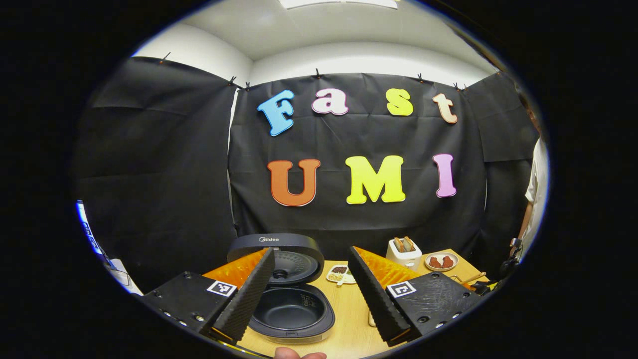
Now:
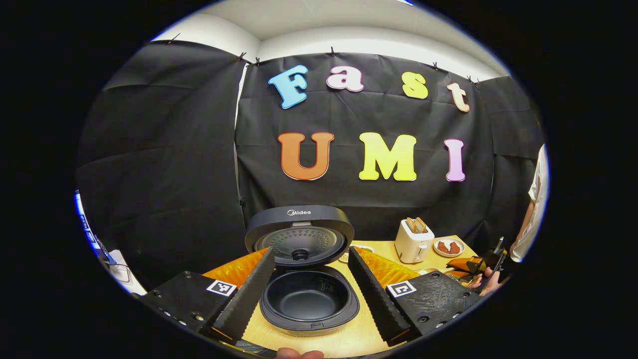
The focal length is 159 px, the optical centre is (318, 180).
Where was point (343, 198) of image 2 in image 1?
[332, 222]
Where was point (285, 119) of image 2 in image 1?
[274, 146]
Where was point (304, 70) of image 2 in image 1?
[291, 95]
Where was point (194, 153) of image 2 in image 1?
[189, 179]
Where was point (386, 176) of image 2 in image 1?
[373, 199]
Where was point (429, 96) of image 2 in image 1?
[415, 112]
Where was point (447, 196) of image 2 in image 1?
[439, 213]
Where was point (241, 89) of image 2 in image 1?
[233, 115]
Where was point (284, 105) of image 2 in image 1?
[272, 133]
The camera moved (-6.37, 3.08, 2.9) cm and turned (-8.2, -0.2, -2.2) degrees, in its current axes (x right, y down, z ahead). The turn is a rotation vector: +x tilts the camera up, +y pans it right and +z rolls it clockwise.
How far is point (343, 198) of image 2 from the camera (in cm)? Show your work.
In image 1: (332, 222)
Lens distortion: too large to triangulate
Estimated depth ≈ 85.2 cm
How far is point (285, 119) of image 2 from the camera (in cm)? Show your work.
In image 1: (274, 146)
Lens distortion: too large to triangulate
Estimated depth ≈ 86.5 cm
